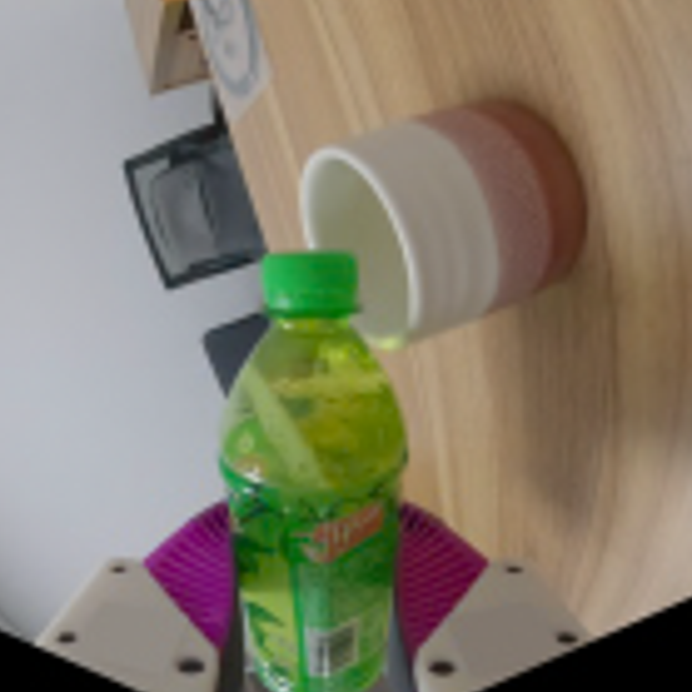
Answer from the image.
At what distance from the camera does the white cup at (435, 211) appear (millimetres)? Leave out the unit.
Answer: 114
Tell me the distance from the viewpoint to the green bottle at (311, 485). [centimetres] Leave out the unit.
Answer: 9.5
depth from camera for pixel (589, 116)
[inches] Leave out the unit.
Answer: 4.6
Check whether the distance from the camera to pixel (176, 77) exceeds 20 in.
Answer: Yep
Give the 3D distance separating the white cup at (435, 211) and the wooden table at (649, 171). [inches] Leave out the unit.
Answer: 3.1
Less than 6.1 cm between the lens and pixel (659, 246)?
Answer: Nope
